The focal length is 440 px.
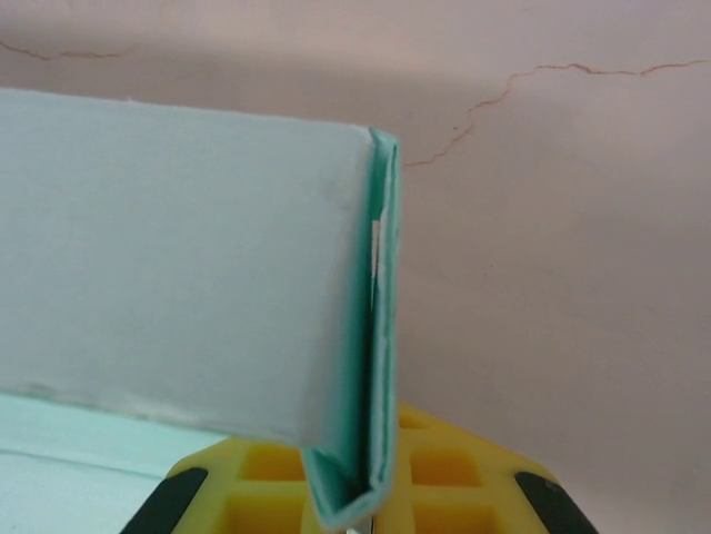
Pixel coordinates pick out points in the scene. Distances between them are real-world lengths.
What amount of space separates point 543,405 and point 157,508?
0.13m

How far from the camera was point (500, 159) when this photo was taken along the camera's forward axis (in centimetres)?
16.3

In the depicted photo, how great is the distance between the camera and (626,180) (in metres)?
0.16

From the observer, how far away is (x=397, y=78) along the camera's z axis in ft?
0.56

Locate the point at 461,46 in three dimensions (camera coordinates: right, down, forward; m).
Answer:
(0.043, -0.088, 0.174)

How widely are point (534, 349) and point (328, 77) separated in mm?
129

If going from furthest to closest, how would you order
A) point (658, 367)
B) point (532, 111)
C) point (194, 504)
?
point (532, 111) > point (658, 367) > point (194, 504)

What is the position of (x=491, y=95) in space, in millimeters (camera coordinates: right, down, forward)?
(54, -67, 168)

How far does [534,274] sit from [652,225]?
46mm

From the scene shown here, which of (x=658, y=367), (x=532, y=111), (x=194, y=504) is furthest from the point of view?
(x=532, y=111)

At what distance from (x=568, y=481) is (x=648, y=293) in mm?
69

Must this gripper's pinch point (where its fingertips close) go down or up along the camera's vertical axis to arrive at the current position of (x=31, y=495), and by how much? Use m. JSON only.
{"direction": "down", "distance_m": 0.043}

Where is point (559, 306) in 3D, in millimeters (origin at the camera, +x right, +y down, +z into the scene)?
(71, 14, 150)

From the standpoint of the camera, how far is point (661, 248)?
152 mm

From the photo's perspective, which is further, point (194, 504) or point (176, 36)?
point (176, 36)

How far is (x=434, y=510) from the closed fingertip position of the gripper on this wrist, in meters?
0.04

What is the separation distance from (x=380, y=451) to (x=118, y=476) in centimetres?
11.8

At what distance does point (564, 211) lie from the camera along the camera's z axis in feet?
0.52

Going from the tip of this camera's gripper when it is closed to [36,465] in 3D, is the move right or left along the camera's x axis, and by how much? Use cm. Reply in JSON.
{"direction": "left", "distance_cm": 10.8}

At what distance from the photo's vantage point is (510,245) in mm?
156

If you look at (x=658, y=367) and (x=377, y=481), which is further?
(x=658, y=367)

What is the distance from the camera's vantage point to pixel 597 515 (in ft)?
0.45

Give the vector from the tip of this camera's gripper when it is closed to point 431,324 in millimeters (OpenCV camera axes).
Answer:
(26, -14, 58)

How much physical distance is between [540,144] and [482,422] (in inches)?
4.05

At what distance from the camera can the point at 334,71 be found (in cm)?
17.4

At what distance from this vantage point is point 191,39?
0.18 m

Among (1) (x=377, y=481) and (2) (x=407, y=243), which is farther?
(2) (x=407, y=243)
